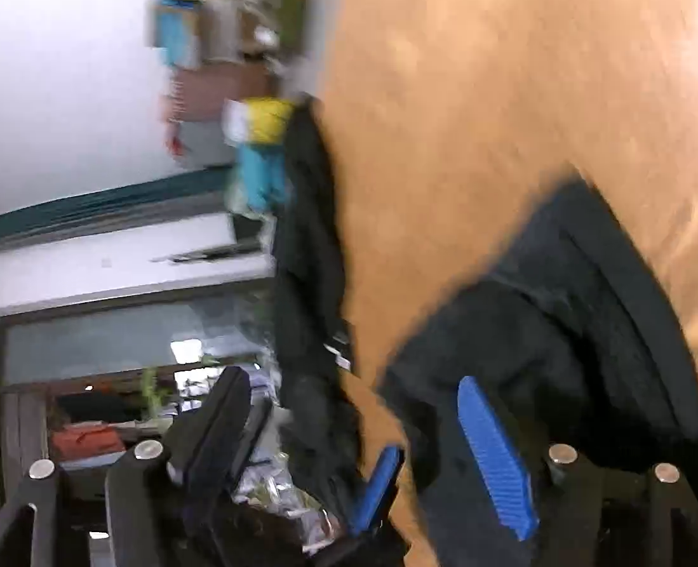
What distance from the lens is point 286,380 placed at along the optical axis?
519mm

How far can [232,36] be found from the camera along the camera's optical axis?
63.31 inches

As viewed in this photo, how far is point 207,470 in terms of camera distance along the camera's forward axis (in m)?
0.08

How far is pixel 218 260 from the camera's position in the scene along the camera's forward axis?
104.91 inches

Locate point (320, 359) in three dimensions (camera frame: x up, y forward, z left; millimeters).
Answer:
(-92, 464, 34)

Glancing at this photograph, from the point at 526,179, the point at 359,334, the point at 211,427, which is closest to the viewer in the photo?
the point at 211,427

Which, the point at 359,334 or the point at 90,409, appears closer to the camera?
the point at 359,334

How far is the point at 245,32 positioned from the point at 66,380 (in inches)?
99.67

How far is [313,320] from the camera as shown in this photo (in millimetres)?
459

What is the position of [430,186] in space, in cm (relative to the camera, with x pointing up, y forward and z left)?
(6.0, 23.5, -5.1)

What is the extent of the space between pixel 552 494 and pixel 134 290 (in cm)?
284.7

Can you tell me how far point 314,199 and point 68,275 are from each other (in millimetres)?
2806

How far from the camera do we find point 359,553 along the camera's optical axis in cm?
18.2

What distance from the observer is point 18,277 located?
2224mm

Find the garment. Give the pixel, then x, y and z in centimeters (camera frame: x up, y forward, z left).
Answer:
(568,336), at (-2.3, 14.3, -9.1)

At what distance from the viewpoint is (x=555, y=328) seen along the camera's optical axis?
14.6cm

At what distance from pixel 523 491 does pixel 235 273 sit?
2.72 metres

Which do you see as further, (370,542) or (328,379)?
(328,379)

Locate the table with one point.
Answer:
(536, 18)
